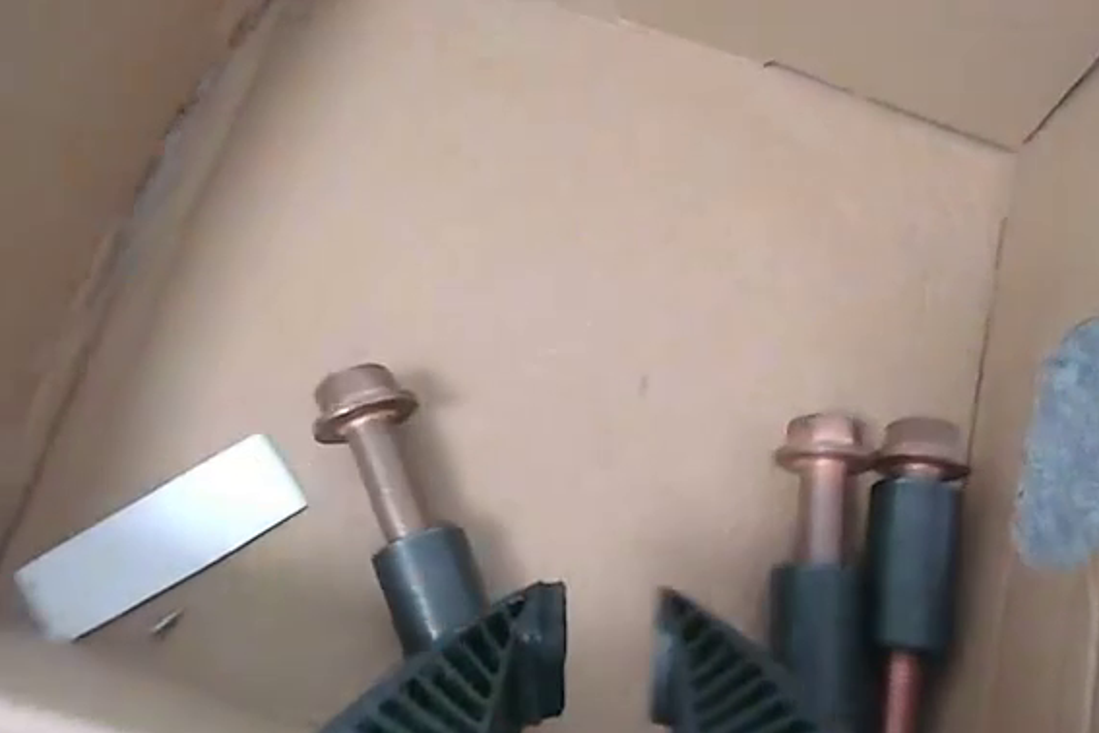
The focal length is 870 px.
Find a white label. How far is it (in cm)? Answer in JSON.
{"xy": [163, 534], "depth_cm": 16.8}
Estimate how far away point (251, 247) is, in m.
0.184
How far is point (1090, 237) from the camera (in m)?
0.177
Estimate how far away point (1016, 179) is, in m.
0.216
